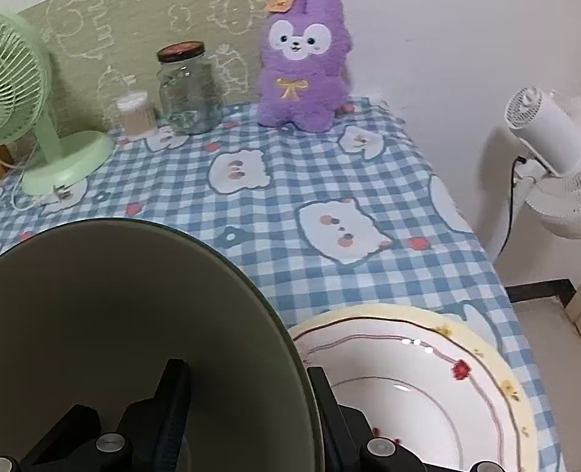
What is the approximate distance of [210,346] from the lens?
0.097 metres

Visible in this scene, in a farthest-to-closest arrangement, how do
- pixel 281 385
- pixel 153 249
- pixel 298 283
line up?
pixel 298 283
pixel 153 249
pixel 281 385

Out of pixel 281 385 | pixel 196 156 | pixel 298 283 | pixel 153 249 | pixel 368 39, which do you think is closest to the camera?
pixel 281 385

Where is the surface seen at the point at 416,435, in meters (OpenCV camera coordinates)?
(0.084, 0.122, 0.203)

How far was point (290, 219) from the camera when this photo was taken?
1.309 ft

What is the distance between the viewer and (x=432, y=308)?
0.307m

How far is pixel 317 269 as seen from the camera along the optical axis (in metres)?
0.343

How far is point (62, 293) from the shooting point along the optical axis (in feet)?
0.335

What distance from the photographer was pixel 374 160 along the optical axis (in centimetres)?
47.3

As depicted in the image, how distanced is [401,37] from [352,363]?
1.885 feet

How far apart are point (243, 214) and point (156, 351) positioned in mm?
304

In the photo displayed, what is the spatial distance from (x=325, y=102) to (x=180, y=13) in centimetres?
27.6

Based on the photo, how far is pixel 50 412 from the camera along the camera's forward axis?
0.337 ft

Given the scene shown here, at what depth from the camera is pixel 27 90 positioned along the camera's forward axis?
0.362m

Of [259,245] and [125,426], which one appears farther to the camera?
[259,245]

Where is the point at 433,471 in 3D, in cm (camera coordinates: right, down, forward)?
(3.5, 5.2, 6.9)

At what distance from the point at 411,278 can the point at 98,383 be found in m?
0.284

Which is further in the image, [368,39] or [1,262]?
[368,39]

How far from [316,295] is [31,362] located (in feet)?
0.813

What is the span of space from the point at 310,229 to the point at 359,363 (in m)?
0.181

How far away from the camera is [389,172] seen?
45.8 cm

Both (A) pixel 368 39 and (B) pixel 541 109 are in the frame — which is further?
(A) pixel 368 39

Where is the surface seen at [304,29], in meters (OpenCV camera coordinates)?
(0.028, -0.298, 0.482)
